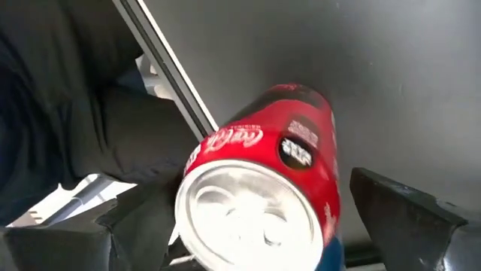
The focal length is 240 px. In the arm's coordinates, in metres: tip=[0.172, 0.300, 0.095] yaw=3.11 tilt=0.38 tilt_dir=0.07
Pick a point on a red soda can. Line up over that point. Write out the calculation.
Red soda can: at (262, 187)
Going straight down, the gripper lands at: (267, 177)
Gap right in the picture ~ 0.006 m, after correcting for the viewing angle (in raw pixels, the point is left of the landing spot)
Gap up in the picture ~ 0.013 m, after correcting for the viewing angle (in raw pixels, the point is below the landing spot)
Picture right, in the arm's axes = (cos(yaw), sin(yaw)) = (cos(3.11), sin(3.11)) = (-1.000, 0.032)
Picture up, in the arm's axes = (-sin(yaw), cos(yaw)) = (-0.032, -1.000)
Move = gap right * picture right + gap up * picture up = 0.006 * (-1.000, 0.032) + 0.013 * (-0.032, -1.000) = (-0.006, -0.013) m
Target = tip + move = (0.172, 0.300) + (-0.006, -0.013) = (0.166, 0.287) m
Length of the move = sqrt((-0.006)**2 + (-0.013)**2) = 0.014 m
Lined up already (within 0.02 m)? 0.014 < 0.02, so yes
